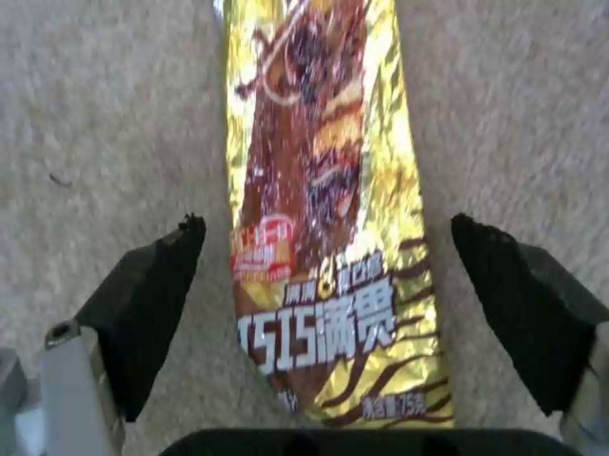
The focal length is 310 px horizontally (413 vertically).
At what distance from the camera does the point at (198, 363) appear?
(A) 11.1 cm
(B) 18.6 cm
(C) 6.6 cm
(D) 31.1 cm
A
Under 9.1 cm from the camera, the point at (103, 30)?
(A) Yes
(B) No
B
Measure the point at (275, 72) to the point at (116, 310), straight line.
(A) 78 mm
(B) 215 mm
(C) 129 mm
A
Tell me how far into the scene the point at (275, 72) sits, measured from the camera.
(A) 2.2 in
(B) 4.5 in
B
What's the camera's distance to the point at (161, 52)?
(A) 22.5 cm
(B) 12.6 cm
B
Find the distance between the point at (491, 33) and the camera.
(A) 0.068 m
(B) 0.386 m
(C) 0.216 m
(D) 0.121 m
D
